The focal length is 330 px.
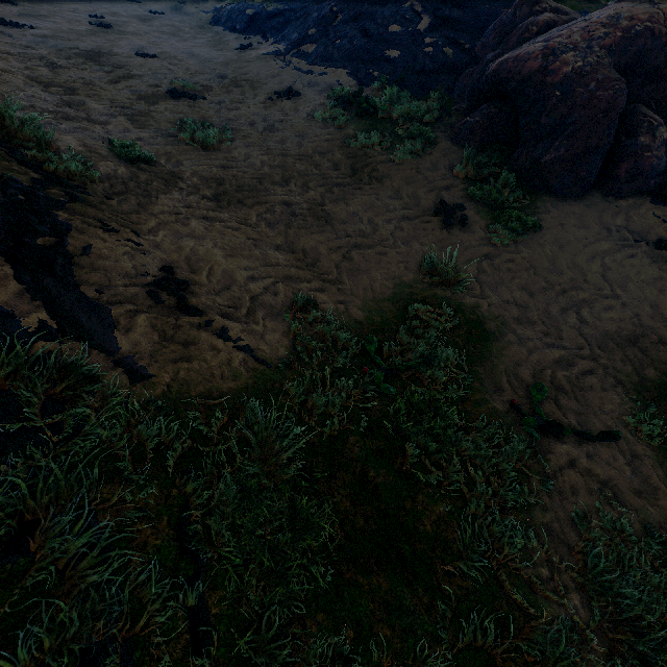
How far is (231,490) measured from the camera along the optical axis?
5.32ft

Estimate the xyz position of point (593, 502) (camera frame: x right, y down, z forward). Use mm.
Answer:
(2025, 1319, 2598)

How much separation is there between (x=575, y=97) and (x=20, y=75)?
384 inches

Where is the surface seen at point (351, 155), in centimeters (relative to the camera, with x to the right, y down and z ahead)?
(37, -363, 682)

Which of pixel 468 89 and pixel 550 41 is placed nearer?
pixel 550 41

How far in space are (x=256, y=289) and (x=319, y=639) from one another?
8.52 ft

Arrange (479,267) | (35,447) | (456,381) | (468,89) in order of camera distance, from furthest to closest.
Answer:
(468,89) > (479,267) > (456,381) > (35,447)

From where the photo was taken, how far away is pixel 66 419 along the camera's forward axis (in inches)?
60.4

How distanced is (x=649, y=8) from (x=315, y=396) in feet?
28.7

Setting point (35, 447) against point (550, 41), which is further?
point (550, 41)

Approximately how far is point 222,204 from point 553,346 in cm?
454

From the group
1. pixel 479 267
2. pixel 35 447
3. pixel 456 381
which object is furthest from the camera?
pixel 479 267

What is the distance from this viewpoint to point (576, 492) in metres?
2.65

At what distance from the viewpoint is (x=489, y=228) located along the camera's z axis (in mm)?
5496

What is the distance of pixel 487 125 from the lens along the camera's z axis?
6883 mm

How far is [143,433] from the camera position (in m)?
1.64

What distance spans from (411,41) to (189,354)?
11294 mm

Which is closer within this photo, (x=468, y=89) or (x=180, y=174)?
(x=180, y=174)

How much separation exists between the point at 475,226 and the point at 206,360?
493 cm

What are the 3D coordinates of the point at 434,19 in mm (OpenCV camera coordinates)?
(2851, -8907, 9453)

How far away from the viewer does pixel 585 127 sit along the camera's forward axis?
565 centimetres

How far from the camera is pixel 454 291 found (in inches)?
164

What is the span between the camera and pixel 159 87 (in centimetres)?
781
